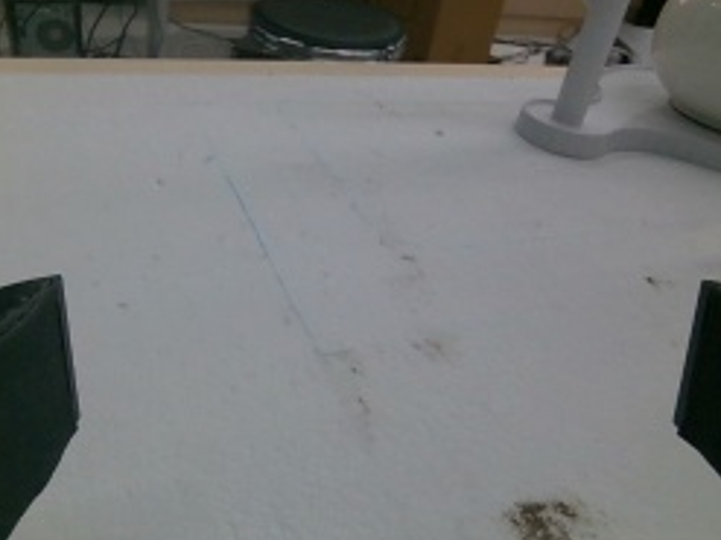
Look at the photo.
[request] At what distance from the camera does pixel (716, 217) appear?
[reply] Roughly 37.0cm from the viewpoint.
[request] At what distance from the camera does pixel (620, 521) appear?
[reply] Roughly 19.1cm from the viewpoint.
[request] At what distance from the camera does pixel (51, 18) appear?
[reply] Roughly 144.0cm from the viewpoint.
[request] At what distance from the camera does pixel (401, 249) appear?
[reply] Roughly 28.5cm from the viewpoint.
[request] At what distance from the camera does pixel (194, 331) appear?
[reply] Roughly 22.0cm from the viewpoint.
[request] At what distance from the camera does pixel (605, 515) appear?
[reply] Roughly 19.2cm from the viewpoint.
